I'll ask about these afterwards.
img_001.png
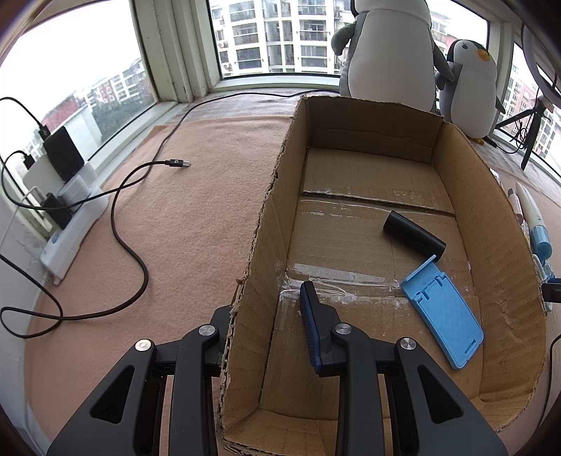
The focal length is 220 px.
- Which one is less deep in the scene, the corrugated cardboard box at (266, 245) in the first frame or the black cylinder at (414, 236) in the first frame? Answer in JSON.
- {"answer": "corrugated cardboard box"}
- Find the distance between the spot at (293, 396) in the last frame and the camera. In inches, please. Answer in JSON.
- {"answer_in": 3.7}
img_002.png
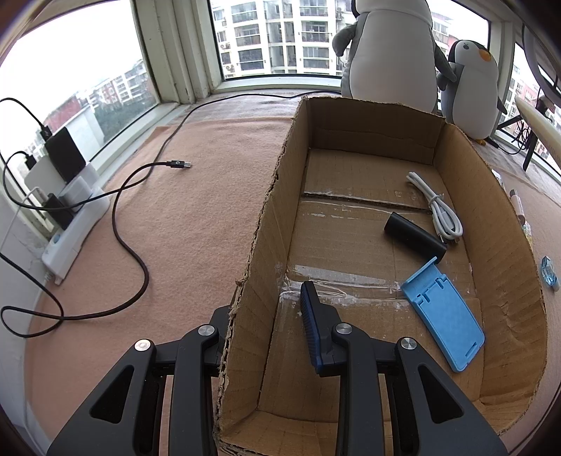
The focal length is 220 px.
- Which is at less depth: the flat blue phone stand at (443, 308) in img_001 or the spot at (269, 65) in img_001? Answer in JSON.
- {"answer": "flat blue phone stand at (443, 308) in img_001"}
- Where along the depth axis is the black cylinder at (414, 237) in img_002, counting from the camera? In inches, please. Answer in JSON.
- {"answer_in": 5.2}
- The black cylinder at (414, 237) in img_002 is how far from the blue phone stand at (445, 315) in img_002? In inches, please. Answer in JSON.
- {"answer_in": 2.4}
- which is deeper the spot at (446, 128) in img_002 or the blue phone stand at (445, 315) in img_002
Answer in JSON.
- {"answer": "spot at (446, 128) in img_002"}
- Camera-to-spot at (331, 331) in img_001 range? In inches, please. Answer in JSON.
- {"answer_in": 3.1}
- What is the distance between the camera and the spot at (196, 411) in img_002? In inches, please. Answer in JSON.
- {"answer_in": 1.6}
